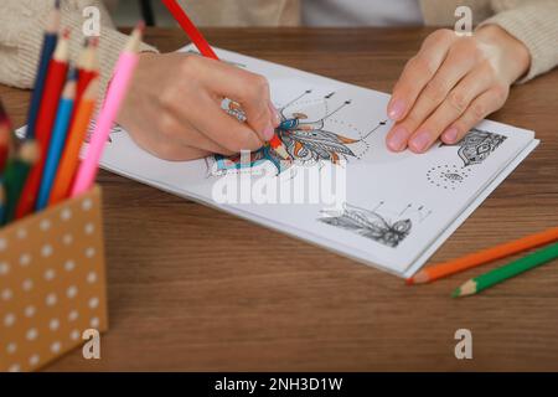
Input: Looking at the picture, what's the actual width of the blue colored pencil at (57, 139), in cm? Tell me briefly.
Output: Maybe 0.8 cm.
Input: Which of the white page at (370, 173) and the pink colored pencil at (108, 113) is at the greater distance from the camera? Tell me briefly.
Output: The white page, I'd say.
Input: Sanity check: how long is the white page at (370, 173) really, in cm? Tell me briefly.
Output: It's 27.2 cm long.
